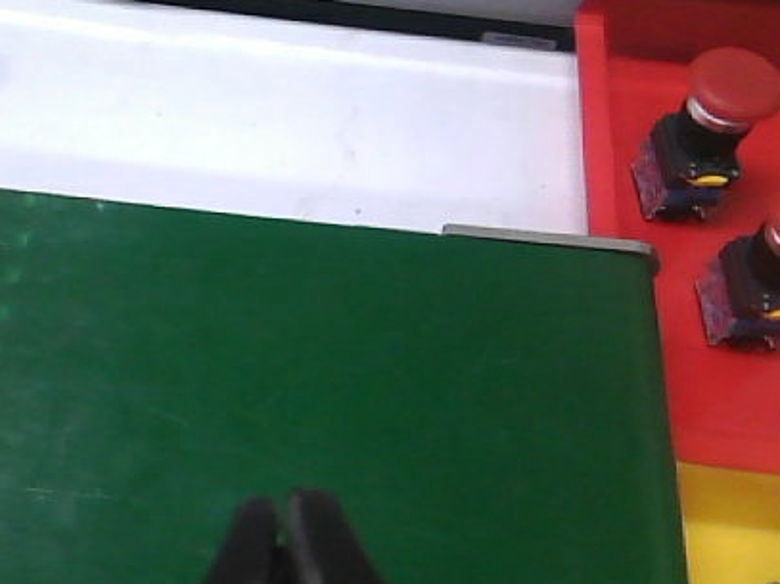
Up or down in image to aim the fingers at the red button at pixel (736, 85)	up
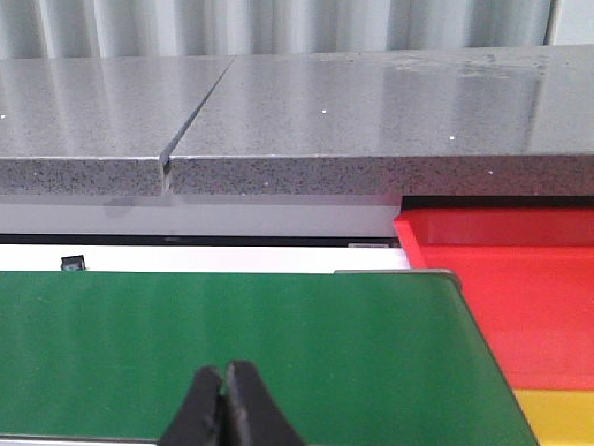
Up or down in image to aim the fingers at the yellow tray at pixel (560, 416)	down
